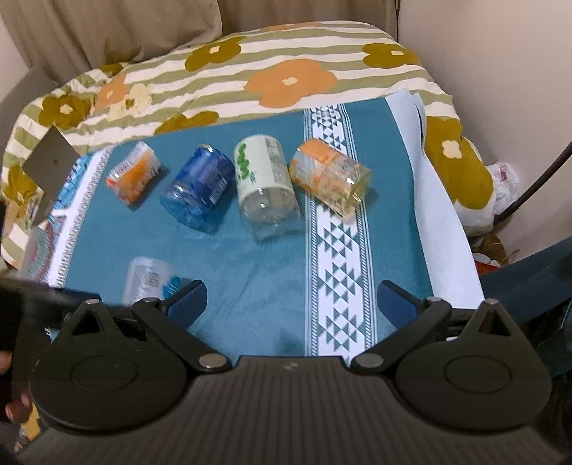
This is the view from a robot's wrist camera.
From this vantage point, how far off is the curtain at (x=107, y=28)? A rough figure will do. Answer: 962mm.
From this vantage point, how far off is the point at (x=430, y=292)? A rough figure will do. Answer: 232mm.
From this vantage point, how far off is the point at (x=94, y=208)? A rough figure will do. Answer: 381mm.
